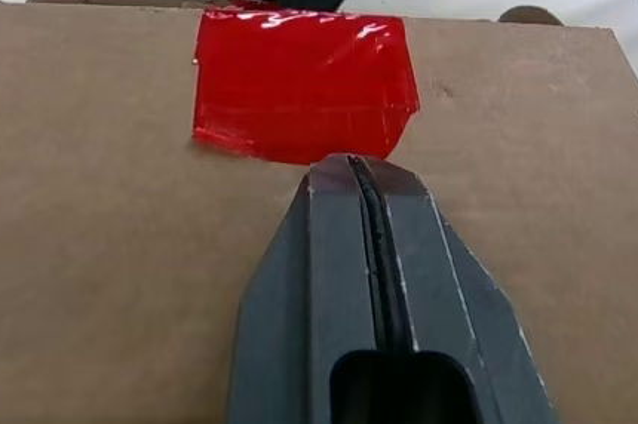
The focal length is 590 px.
Prompt: Is the red tape at (303, 82)'s width under 0.02 m? Yes or no?
Response: No.

Prompt: Distance of the red tape at (303, 82) from the lens?
Response: 0.119 m.

